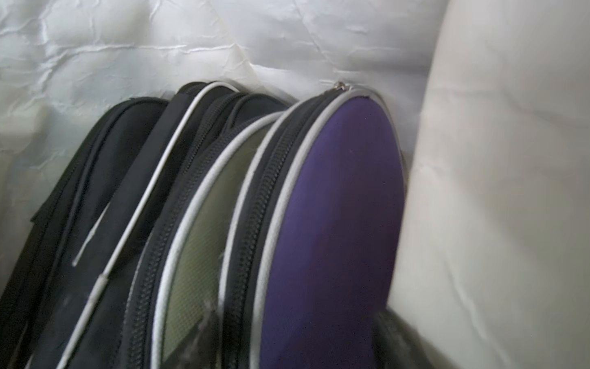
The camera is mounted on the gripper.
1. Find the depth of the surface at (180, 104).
Around 16.3 centimetres
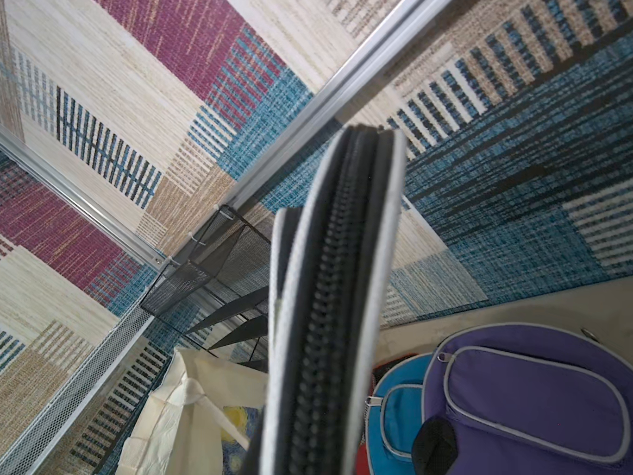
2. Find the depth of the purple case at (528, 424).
Around 31.0 centimetres
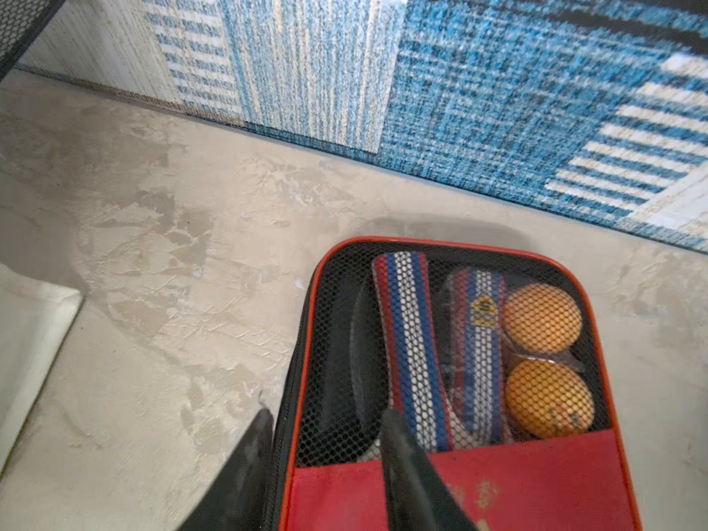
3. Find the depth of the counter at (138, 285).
Around 20.6 centimetres
